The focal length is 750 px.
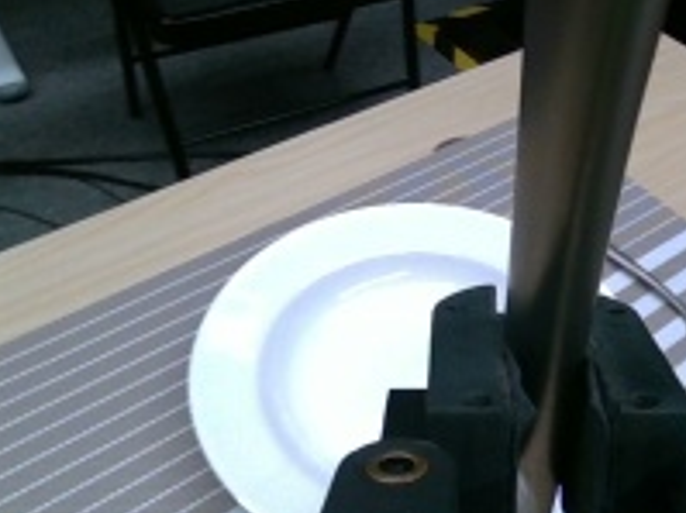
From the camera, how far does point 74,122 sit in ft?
5.335

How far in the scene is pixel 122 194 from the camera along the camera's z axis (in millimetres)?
1466

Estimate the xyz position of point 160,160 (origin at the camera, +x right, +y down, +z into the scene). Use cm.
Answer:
(-34.1, -18.2, 153.1)

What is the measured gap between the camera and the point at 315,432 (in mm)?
350

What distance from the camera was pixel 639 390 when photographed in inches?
3.02

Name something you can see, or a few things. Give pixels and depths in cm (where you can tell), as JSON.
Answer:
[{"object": "knife", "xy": [573, 163]}, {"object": "plate", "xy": [343, 332], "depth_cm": 39.3}]

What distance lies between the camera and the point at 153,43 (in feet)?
3.795

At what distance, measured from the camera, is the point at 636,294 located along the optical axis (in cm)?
41.3

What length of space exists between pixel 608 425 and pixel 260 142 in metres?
1.480

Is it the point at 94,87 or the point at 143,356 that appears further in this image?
the point at 94,87

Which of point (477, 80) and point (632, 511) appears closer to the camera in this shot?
point (632, 511)

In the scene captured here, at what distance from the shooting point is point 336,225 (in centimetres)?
41.4

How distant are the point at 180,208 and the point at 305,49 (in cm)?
134.5

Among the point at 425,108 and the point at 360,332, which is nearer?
the point at 360,332

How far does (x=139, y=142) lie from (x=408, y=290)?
1.257 metres

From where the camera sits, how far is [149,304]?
42.7 centimetres

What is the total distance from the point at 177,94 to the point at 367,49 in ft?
1.411

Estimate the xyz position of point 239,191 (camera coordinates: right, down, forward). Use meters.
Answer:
(-0.062, -0.040, 0.492)
